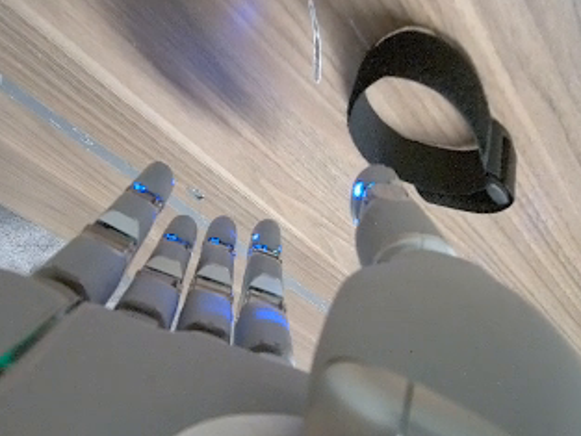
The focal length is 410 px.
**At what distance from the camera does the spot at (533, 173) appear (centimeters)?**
Approx. 20.4 cm

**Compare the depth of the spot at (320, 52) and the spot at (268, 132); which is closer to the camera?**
The spot at (320, 52)

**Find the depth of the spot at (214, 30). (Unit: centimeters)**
Approx. 18.9 cm

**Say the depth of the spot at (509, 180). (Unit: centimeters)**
Approx. 17.8 cm

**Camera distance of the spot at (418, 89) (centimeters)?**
Approx. 18.3 cm

